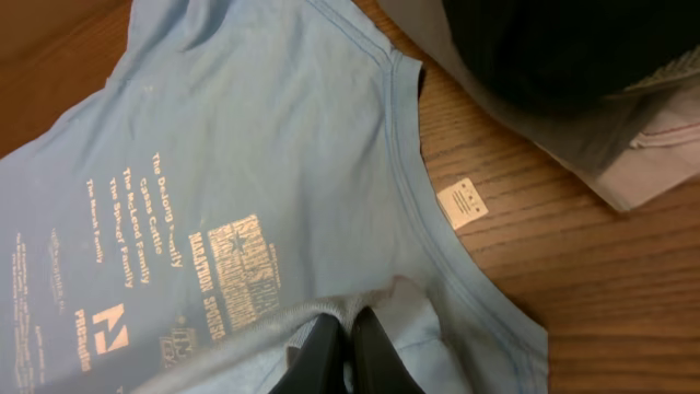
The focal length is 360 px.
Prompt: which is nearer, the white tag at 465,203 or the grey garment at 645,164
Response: The grey garment

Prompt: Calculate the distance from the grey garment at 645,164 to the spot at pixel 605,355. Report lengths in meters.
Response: Around 0.101 metres

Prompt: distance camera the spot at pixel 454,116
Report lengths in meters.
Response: Around 0.236 metres

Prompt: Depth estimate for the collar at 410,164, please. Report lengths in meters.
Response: Around 0.239 metres

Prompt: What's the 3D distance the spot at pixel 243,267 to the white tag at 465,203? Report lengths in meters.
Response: Around 0.172 metres

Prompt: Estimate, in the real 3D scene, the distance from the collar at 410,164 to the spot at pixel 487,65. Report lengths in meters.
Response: Around 0.105 metres

